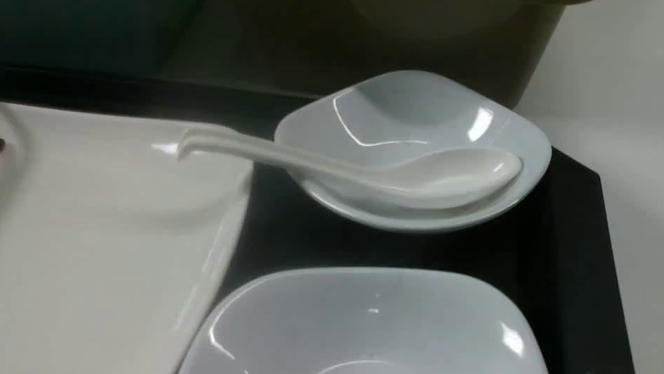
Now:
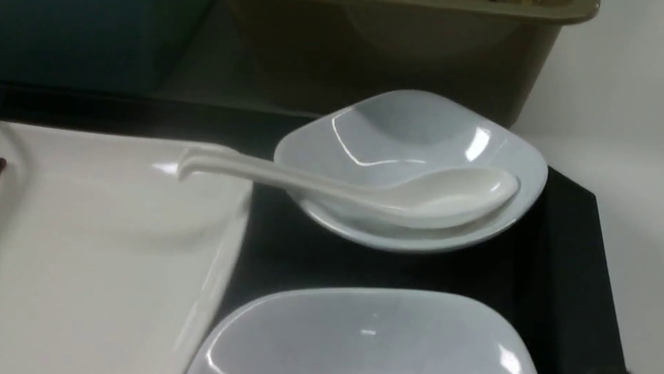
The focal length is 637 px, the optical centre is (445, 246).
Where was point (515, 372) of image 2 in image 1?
[518, 350]
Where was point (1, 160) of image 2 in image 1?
out of view
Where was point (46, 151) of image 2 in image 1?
[44, 132]
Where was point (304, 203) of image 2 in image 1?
[305, 183]
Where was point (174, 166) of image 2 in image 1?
[173, 146]
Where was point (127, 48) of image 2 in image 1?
[126, 29]
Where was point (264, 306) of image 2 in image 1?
[266, 284]
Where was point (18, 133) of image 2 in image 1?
[16, 114]
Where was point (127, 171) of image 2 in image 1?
[127, 152]
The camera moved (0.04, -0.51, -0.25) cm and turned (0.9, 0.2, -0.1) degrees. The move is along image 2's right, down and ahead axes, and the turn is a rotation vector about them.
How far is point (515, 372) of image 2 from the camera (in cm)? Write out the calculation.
Match in image 1: (518, 350)
Lens distortion: small
With the camera's turn undone = (518, 350) rotated by (-0.9, -0.2, 0.1) degrees = (516, 360)
Disparity in y = 360 - 372 = -12 px
Pixels from centre = 360 - 246 = 114 px
Depth = (focal length * move down - pixels from centre * move ahead) / disparity = (637 * (-0.51) - 114 * (-0.25)) / (-12) = (-324.87 - (-28.5)) / (-12) = -296.37 / (-12) = 24.7 cm
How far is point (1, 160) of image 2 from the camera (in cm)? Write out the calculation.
Match in image 1: out of view, so can't triangulate
Depth: about 33.9 cm
